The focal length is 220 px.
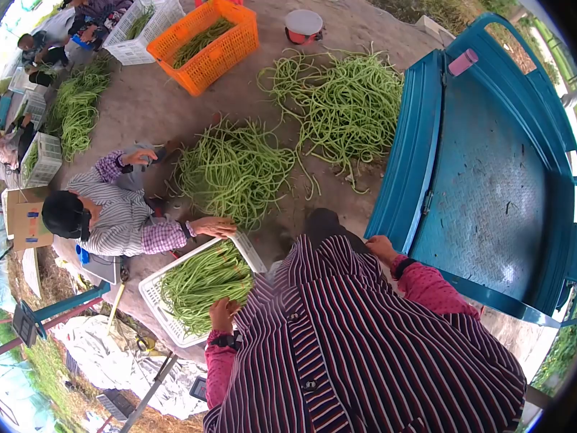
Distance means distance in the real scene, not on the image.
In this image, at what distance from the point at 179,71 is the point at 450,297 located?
1340mm

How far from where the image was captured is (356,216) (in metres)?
1.274

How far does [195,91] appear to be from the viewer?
1.125 m

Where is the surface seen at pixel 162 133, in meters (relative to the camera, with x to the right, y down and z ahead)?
(-0.802, -0.534, 1.189)

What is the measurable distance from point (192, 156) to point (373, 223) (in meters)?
1.005

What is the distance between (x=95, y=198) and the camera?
676mm

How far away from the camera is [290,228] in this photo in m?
1.228

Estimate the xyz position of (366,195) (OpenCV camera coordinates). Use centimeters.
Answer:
(46.6, -12.0, 126.5)

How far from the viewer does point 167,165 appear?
3.941ft

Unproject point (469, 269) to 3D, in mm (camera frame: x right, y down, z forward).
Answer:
(790, 230, 704)

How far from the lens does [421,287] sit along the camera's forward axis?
358 millimetres

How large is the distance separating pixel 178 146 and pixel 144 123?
0.392 meters

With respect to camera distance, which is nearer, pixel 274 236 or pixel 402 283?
pixel 402 283

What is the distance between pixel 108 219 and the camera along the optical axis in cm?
69.6

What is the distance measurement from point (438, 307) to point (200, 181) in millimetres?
1135

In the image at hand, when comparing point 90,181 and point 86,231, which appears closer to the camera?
point 86,231

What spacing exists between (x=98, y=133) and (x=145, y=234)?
1244mm

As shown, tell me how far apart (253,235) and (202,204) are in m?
0.332

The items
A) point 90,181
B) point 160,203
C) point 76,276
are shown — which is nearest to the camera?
point 90,181

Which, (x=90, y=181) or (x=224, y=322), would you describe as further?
(x=90, y=181)

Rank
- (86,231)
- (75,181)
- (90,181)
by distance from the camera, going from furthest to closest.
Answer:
(90,181) > (75,181) > (86,231)

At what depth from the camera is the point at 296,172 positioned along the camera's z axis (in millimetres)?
1250

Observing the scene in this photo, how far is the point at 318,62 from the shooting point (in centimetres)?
118.4
